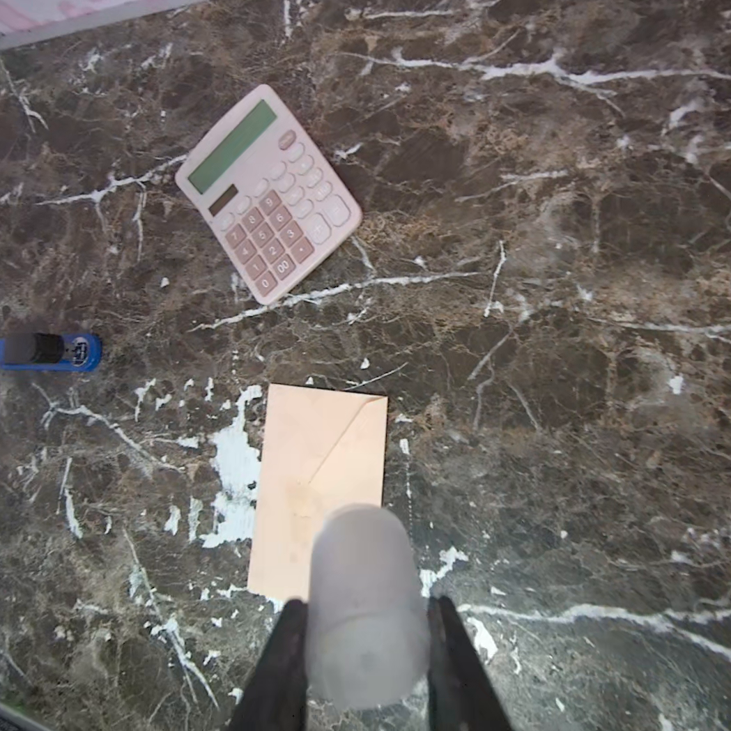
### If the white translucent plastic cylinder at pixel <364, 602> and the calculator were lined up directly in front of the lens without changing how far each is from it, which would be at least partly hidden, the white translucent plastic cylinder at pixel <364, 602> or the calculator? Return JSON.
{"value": "the calculator"}

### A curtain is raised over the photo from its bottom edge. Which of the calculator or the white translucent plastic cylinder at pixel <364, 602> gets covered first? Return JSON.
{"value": "the white translucent plastic cylinder"}

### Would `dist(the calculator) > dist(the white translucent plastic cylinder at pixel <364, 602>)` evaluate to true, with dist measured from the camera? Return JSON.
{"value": "yes"}

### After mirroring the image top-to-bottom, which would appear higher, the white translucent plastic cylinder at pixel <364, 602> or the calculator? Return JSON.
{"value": "the white translucent plastic cylinder"}

